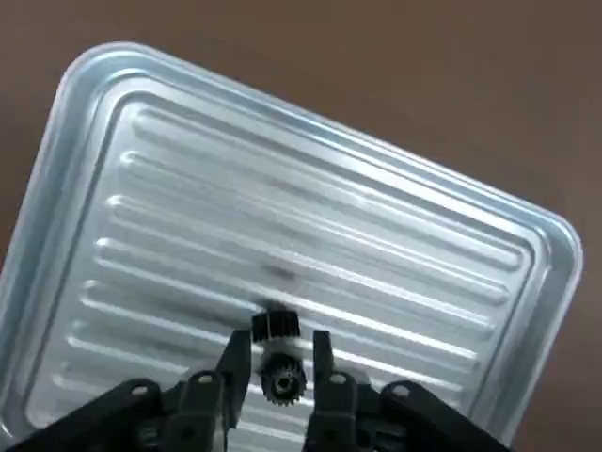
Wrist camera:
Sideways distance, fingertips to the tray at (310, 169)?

0.012 metres right

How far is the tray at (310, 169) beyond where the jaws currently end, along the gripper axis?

0.024 metres

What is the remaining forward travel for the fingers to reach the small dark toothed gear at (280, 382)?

0.013 metres

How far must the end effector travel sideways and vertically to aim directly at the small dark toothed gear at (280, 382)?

0.002 metres left, then 0.023 metres down

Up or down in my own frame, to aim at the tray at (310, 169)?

up

